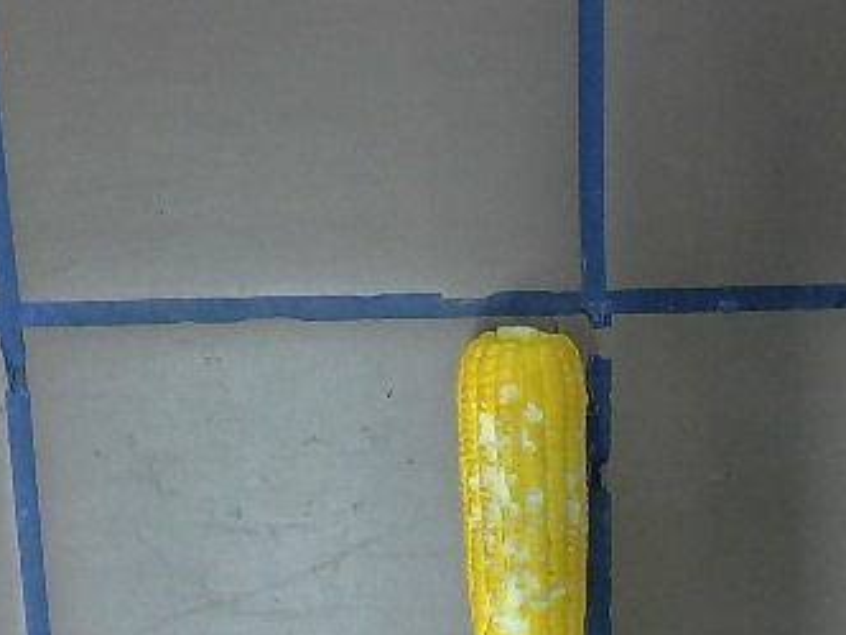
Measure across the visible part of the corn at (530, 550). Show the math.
True span ≈ 4.5 cm
Edges: (467, 550), (584, 550)
Span in the image = 584 − 467 = 117 px
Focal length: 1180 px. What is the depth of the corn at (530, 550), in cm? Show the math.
Distance from the camera = focal length × true span / span in the image = 1180 × 4.5 / 117 = 45.4 cm
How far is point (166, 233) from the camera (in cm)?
47.0
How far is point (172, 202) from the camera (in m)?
0.468
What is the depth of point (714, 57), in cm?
45.7
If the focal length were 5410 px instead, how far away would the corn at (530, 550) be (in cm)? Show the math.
Distance from the camera = focal length × true span / span in the image = 5410 × 4.5 / 117 = 208.1 cm
